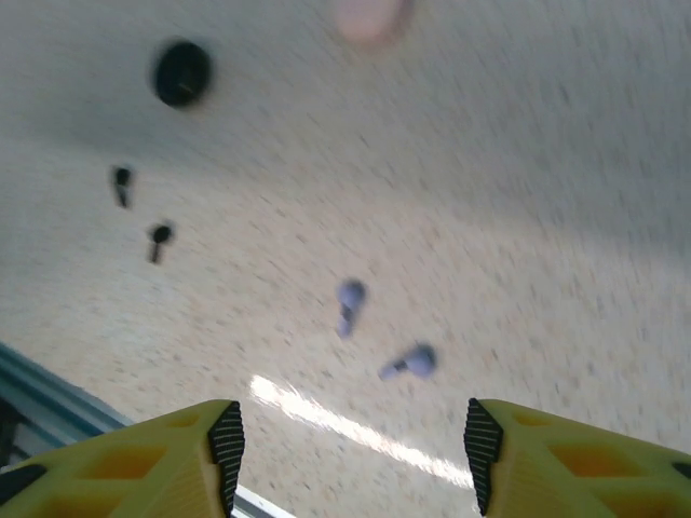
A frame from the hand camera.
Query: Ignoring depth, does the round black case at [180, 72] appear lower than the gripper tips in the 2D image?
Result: no
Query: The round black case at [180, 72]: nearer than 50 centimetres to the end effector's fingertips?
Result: yes
